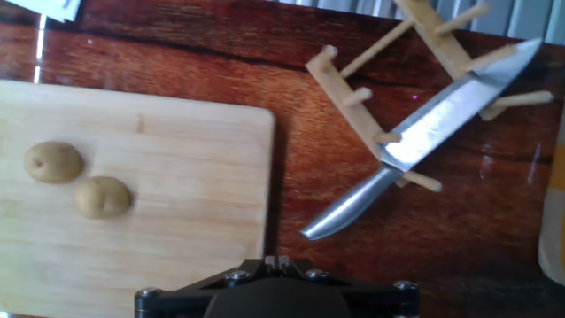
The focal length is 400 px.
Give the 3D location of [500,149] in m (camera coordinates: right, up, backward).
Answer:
(0.227, 0.010, -0.417)

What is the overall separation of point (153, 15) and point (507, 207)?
0.418 metres

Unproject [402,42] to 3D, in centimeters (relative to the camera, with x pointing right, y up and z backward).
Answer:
(12.4, 12.0, -41.2)

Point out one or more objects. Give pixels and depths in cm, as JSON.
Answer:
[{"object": "knife", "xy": [433, 132], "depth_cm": 38.6}]

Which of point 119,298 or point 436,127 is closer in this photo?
point 436,127

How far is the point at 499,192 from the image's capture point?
1.376ft

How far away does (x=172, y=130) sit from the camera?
0.401 m

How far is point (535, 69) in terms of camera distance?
412 millimetres

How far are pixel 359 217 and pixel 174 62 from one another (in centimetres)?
25.2

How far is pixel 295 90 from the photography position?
416mm

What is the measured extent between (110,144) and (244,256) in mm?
175

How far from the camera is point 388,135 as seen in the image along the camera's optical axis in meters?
0.373

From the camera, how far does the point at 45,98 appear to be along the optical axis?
40.0 cm

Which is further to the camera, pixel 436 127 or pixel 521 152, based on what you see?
pixel 521 152

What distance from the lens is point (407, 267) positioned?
1.394 feet

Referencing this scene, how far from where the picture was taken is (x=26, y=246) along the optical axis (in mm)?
408

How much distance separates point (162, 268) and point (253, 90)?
0.204 meters
